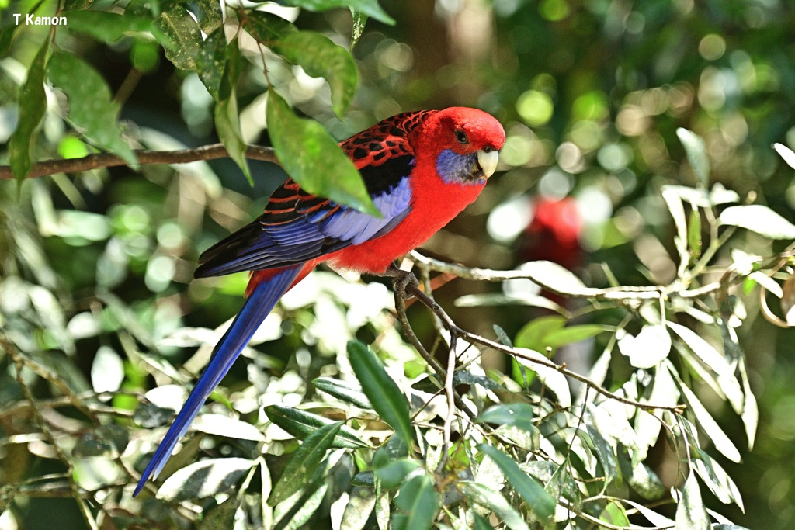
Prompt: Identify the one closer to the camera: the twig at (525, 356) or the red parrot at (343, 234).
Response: the twig

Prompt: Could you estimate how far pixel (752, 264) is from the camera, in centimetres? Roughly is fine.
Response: 74 cm

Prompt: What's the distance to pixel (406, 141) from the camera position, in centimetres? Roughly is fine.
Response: 81 cm

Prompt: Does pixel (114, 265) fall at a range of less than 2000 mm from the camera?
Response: yes

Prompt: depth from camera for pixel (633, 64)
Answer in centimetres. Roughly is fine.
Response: 102 cm

